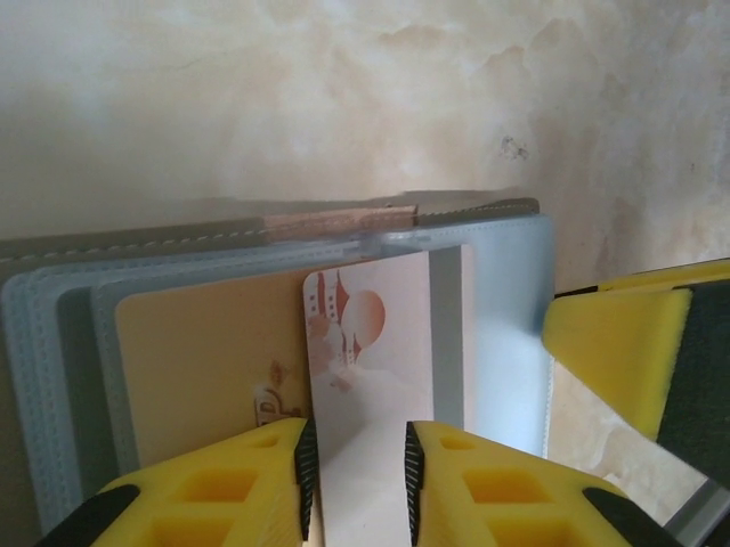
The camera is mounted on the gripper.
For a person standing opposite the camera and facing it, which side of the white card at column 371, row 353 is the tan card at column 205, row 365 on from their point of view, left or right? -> right
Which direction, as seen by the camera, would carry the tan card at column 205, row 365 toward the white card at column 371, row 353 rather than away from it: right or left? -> right
